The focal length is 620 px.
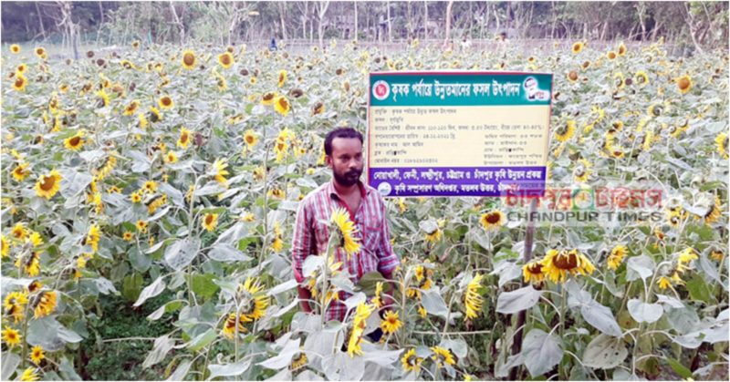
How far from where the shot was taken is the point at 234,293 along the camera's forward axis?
4.91 feet

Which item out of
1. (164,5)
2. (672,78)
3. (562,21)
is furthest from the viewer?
(562,21)

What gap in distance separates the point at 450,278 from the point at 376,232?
2.45 feet

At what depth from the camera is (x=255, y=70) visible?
5613mm

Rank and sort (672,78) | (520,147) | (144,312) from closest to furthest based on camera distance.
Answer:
(520,147)
(144,312)
(672,78)

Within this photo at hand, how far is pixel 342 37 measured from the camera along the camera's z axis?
15.5 metres

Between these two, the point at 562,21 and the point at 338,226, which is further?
the point at 562,21

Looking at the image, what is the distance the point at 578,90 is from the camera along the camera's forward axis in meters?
5.84

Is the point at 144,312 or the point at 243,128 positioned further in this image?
the point at 243,128

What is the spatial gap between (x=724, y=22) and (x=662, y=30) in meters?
4.62

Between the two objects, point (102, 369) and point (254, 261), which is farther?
point (254, 261)

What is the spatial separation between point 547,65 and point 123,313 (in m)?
5.25

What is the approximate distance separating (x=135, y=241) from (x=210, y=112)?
189 cm

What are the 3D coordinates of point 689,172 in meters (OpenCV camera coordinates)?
(1.34, -0.08, 2.56)

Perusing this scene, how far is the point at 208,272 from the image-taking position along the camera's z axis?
6.94 ft

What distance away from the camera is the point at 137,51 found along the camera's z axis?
7348 millimetres

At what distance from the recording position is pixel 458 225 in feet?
8.38

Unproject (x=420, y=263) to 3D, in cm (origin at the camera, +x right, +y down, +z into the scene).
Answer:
(17, 23, 193)

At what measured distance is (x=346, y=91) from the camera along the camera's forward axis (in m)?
4.12

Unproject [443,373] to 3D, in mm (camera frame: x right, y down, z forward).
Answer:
(272, 629, 2139)

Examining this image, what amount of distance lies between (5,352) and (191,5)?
12.5m

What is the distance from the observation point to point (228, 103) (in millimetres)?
4180

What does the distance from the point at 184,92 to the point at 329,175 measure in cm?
267
